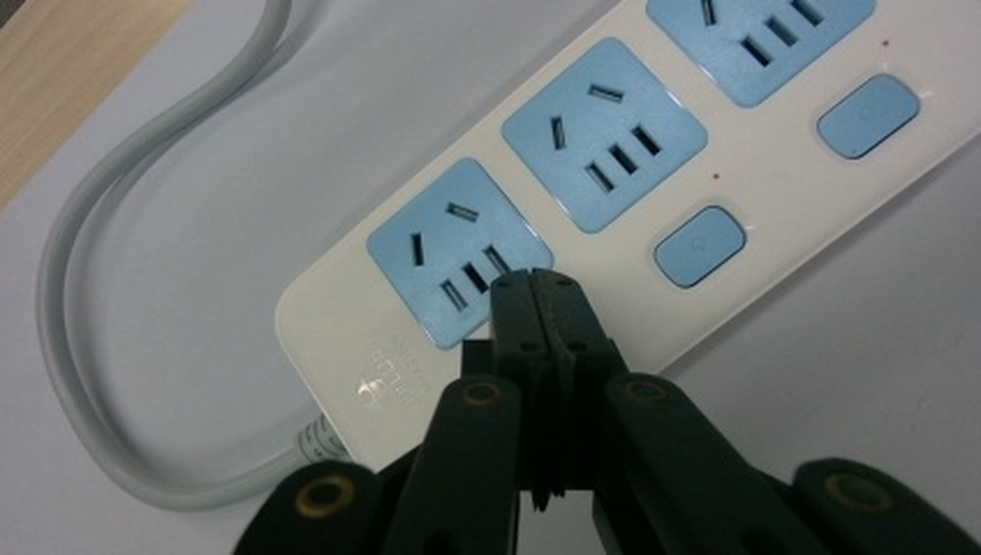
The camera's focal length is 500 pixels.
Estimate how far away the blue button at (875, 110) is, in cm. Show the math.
Actual size ≈ 1.8 cm
Opposite edges: (831, 145), (906, 86)
Size in the image = √((906 − 831)² + (145 − 86)²) = 95 px
Depth = focal length × actual size / size in the image = 500 × 1.8 / 95 = 9.5 cm
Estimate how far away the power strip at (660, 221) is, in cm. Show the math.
Actual size ≈ 6.9 cm
Opposite edges: (546, 68), (730, 315)
Size in the image = √((730 − 546)² + (315 − 68)²) = 308 px
Depth = focal length × actual size / size in the image = 500 × 6.9 / 308 = 11.2 cm
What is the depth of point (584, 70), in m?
0.115
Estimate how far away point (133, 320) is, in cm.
17.2
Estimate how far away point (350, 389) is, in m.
0.120
